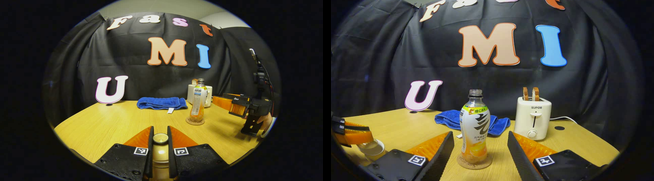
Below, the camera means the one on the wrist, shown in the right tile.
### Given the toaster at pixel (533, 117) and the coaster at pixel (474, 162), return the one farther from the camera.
The toaster is more distant.

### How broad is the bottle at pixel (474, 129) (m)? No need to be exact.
roughly 0.06 m

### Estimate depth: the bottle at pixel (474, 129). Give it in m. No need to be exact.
Looks like 0.19 m.

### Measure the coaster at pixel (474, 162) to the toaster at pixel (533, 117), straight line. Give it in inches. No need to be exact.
About 10 in apart.

